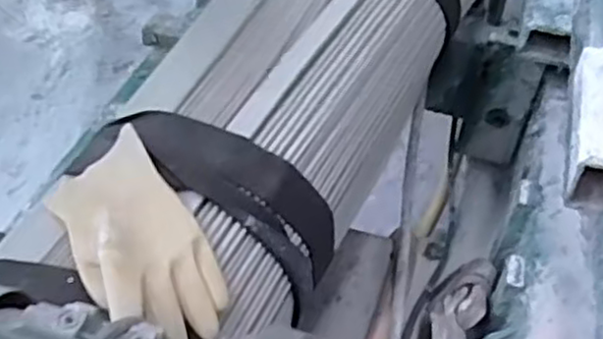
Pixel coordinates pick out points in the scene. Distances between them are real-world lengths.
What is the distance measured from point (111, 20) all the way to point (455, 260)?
123.8 centimetres

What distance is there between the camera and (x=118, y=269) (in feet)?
1.888

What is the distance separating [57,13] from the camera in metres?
1.759

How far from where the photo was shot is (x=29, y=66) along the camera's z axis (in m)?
1.672

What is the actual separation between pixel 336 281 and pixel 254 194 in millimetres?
342

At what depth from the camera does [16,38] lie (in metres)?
1.730

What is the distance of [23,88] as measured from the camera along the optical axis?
1.619 metres

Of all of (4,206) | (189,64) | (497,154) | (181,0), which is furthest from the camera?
(181,0)

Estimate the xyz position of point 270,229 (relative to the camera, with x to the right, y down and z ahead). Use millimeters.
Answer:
(-27, 53, 641)

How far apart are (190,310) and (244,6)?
0.395 meters

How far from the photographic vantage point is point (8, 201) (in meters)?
1.392

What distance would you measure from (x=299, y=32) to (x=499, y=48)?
30.8 cm

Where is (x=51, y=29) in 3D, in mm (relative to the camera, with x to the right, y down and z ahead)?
(-603, -337, 1733)

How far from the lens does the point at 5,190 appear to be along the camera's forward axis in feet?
4.645

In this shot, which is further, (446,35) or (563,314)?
(446,35)

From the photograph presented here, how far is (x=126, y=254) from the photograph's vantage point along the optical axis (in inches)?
23.15

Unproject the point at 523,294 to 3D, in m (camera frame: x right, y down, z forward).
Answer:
(0.215, 0.121, 0.704)

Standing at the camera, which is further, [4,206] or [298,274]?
[4,206]

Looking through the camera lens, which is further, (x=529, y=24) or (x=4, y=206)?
(x=4, y=206)

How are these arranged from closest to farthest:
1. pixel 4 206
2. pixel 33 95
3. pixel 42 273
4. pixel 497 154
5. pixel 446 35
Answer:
pixel 42 273, pixel 446 35, pixel 497 154, pixel 4 206, pixel 33 95

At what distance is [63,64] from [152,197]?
1.137m

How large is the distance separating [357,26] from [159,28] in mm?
805

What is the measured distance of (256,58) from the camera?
0.763 m
